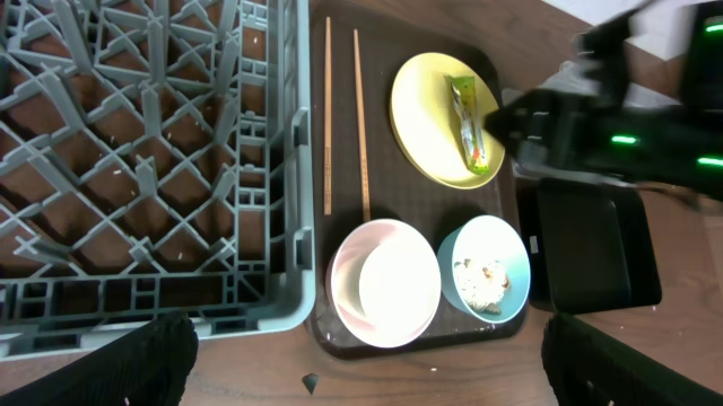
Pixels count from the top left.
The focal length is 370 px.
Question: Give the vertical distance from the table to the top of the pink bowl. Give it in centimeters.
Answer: 4.7 centimetres

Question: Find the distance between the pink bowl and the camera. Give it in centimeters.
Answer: 36.5 centimetres

